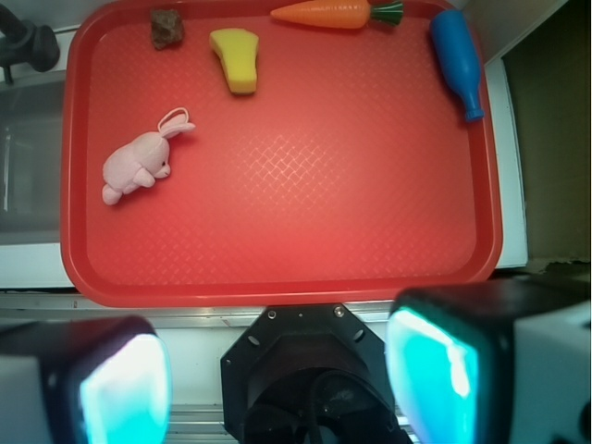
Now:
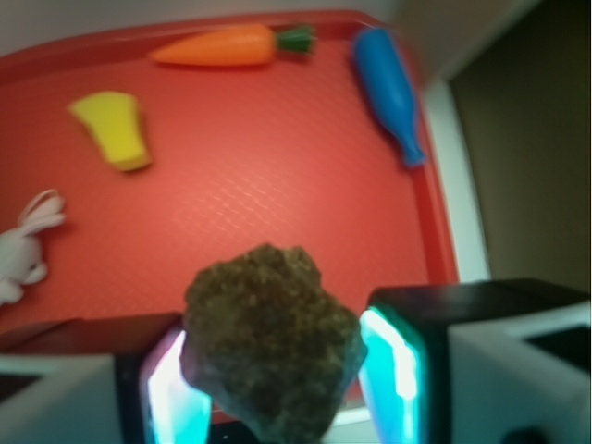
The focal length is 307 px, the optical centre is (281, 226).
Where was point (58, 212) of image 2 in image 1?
[188, 121]
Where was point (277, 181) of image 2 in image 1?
[360, 121]
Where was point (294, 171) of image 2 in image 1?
[374, 114]
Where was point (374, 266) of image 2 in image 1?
[430, 199]
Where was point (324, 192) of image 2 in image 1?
[396, 134]
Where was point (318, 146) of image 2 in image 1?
[395, 97]
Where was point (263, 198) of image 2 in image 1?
[347, 132]
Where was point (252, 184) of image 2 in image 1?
[340, 120]
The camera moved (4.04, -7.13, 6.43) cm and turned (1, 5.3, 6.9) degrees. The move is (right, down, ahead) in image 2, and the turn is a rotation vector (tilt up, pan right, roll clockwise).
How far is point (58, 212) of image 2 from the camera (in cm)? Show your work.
Same point in image 1: (188, 121)
Lens distortion: too large to triangulate
Estimated depth ≈ 22.6 cm
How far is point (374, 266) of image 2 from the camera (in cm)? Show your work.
Same point in image 1: (430, 199)
Lens distortion: small
Corrected for the turn = (430, 199) rotated by (-1, -5.3, -6.9) degrees = (392, 190)
Shift in y = 190 - 266 = -76 px
Pixels from centre = 190 - 226 = -36 px
Depth = (focal length * move down - pixels from centre * move ahead) / shift = (307 * (-7.13) - (-36) * 6.43) / (-76) = (-2188.91 - (-231.48)) / (-76) = -1957.43 / (-76) = 25.8 cm
